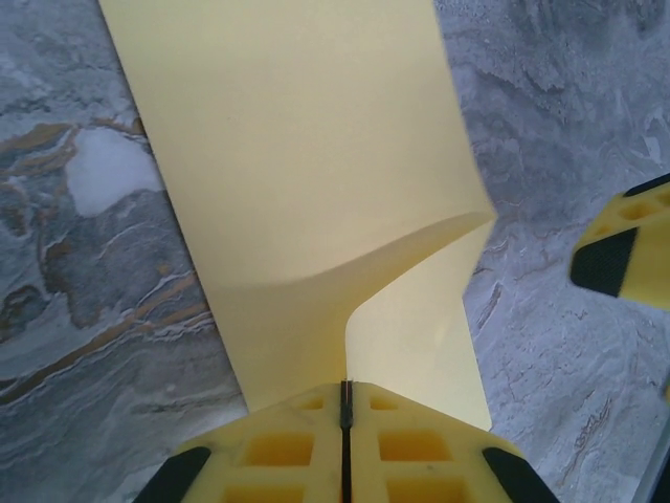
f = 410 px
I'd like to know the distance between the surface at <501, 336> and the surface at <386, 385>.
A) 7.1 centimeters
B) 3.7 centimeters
A
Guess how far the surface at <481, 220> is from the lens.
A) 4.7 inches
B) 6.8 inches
B
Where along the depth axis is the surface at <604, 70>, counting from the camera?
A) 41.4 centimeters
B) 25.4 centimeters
B
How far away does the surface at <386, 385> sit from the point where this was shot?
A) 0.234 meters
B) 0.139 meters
B
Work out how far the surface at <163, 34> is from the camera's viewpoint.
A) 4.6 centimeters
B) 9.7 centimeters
B
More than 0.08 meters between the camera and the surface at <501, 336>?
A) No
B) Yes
B
